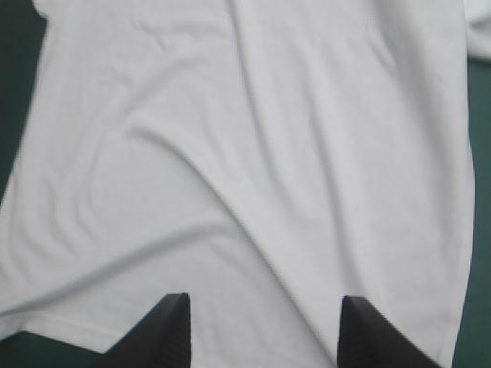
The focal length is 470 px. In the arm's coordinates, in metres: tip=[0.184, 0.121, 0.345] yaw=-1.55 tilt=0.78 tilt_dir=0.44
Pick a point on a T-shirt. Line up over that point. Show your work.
T-shirt: at (242, 142)
Spot straight below the gripper: (389, 356)
Error right in the picture ~ -0.117 m
Error up in the picture ~ 0.190 m
Picture right, in the arm's axes = (cos(yaw), sin(yaw)) = (cos(-1.55), sin(-1.55)) = (0.021, -1.000)
Picture up, in the arm's axes = (-sin(yaw), cos(yaw)) = (1.000, 0.021)
Move = error right * picture right + error up * picture up = -0.117 * (0.021, -1.000) + 0.190 * (1.000, 0.021) = (0.188, 0.121) m
Goal = tip + move = (0.184, 0.121) + (0.188, 0.121) = (0.372, 0.242) m
Distance to move = sqrt(0.188**2 + 0.121**2) = 0.224 m
Lined up already (within 0.02 m)? 0.224 >= 0.02, so no
